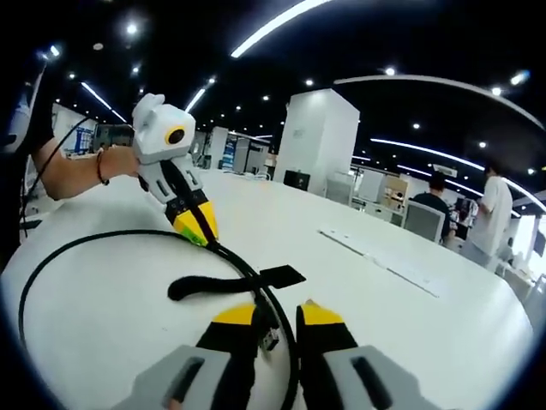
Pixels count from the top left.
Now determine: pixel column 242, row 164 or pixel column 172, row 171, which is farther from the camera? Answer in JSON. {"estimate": "pixel column 242, row 164"}
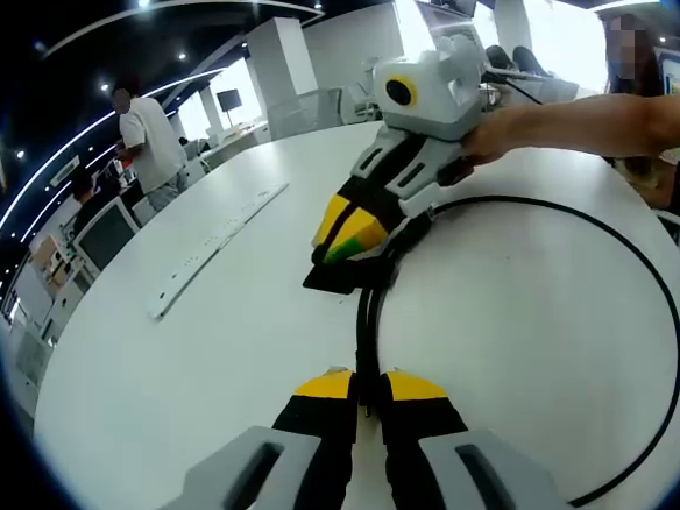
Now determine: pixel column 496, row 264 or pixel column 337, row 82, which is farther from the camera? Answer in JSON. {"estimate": "pixel column 337, row 82"}
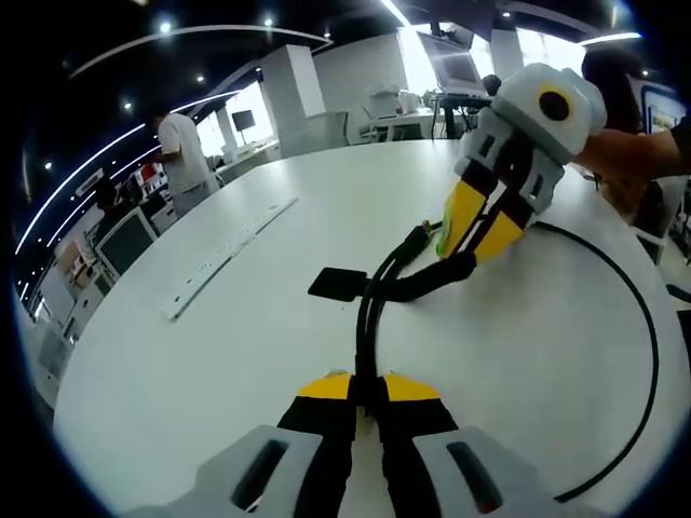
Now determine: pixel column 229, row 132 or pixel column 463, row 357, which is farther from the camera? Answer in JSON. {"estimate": "pixel column 229, row 132"}
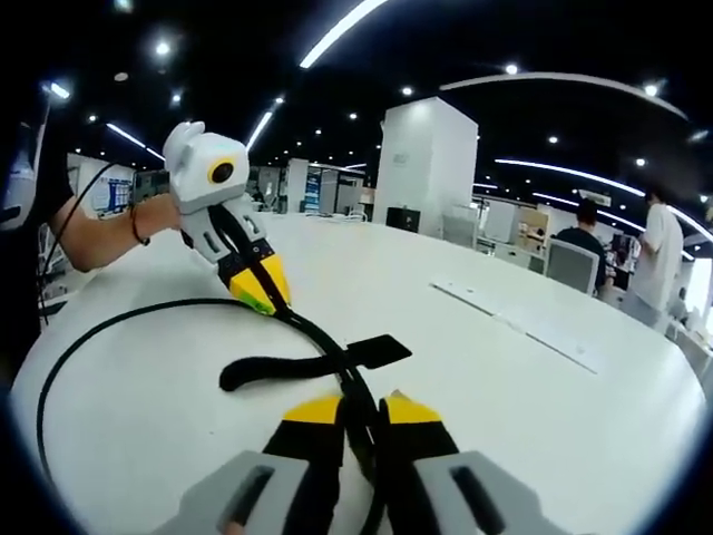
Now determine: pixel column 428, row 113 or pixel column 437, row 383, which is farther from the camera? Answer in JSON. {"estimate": "pixel column 428, row 113"}
